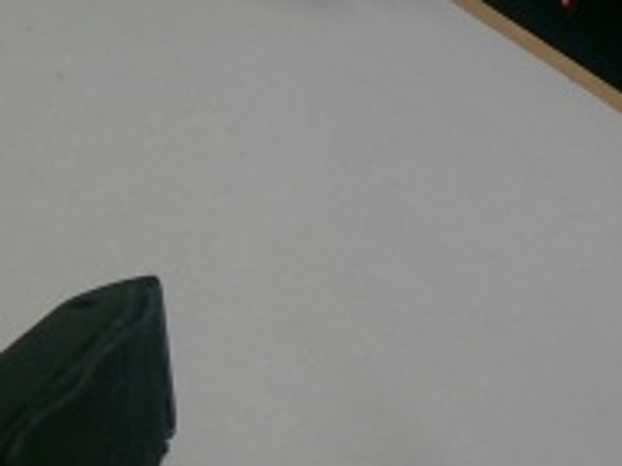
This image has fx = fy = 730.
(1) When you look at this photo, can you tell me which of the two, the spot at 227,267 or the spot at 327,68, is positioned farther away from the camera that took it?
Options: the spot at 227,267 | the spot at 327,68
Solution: the spot at 327,68
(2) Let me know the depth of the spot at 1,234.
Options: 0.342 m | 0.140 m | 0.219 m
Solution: 0.219 m
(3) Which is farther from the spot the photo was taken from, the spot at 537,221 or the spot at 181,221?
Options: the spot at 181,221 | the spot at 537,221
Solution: the spot at 537,221
